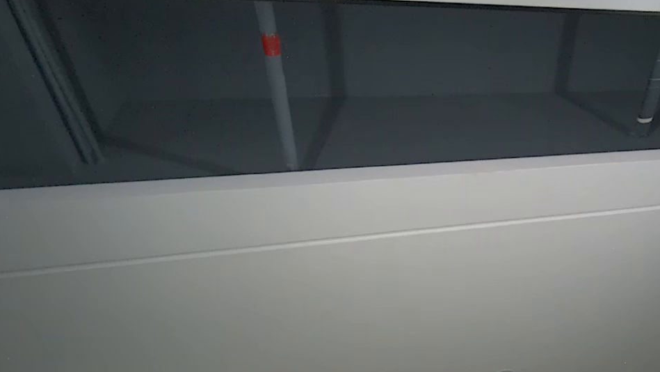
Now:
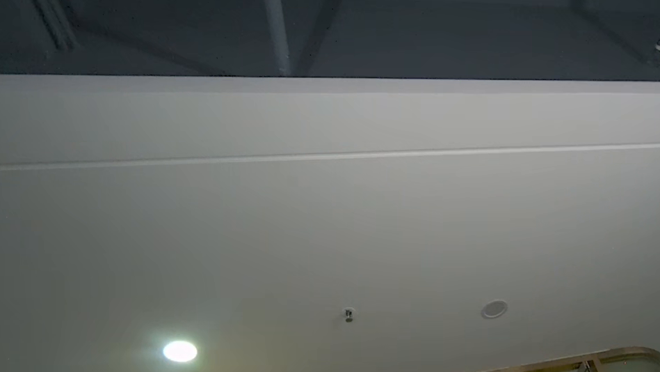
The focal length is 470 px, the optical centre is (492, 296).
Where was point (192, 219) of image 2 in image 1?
[203, 310]
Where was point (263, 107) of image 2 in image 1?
[273, 200]
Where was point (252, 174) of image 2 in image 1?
[261, 262]
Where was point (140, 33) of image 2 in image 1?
[159, 142]
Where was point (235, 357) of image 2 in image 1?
out of view
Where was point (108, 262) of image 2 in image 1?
[120, 357]
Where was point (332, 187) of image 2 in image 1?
[338, 270]
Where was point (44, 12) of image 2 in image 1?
[74, 130]
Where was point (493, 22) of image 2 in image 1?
[484, 109]
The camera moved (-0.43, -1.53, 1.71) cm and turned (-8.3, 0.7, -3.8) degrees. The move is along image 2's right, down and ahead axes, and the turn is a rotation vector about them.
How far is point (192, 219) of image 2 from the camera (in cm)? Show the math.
In image 1: (203, 310)
Lens distortion: small
With the camera's turn undone = (203, 310) rotated by (8.3, -0.7, 3.8) degrees = (194, 222)
Parallax in y = 222 − 219 = 3 px, too small to triangulate
Estimated depth ≈ 154.7 cm
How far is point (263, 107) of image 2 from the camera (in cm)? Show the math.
In image 1: (273, 200)
Lens distortion: small, but non-square pixels can throw off triangulation
Estimated depth ≈ 135.3 cm
